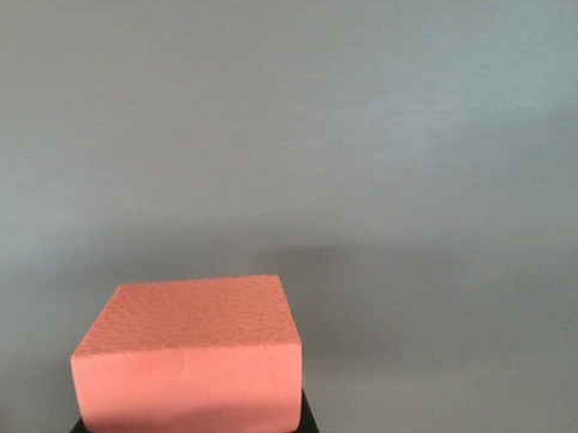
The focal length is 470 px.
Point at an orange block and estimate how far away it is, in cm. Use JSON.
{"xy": [187, 367], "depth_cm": 11.8}
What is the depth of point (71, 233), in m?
0.254
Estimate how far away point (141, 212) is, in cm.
24.7
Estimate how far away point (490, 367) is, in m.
0.233
